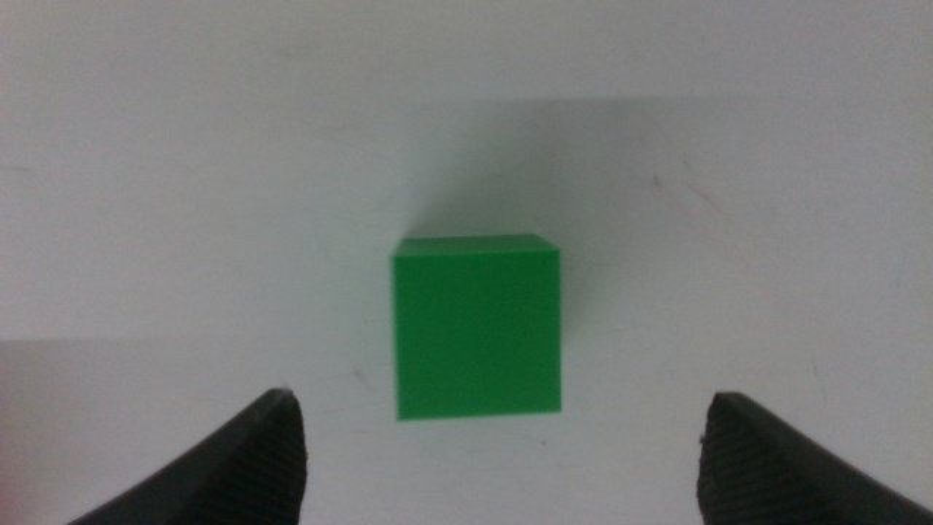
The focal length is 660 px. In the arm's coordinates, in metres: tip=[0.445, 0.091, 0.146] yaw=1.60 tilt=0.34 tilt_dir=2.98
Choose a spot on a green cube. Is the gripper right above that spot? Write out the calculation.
Green cube: at (477, 327)
Where the gripper would land: (468, 365)
Gap right in the image ≈ 0.002 m
Gap up in the image ≈ 0.012 m
Image right, in the arm's axes = (cos(yaw), sin(yaw)) = (cos(1.60), sin(1.60)) = (-0.029, 1.000)
Image up, in the arm's axes = (-sin(yaw), cos(yaw)) = (-1.000, -0.029)
Move = gap right × image right + gap up × image up = 0.002 × (-0.029, 1.000) + 0.012 × (-1.000, -0.029) = (-0.012, 0.002) m
Goal = tip + move = (0.445, 0.091) + (-0.012, 0.002) = (0.433, 0.093) m
Distance to move = √((-0.012)² + 0.002²) = 0.012 m
Lined up (within 0.02 m)? 0.012 < 0.02, so yes
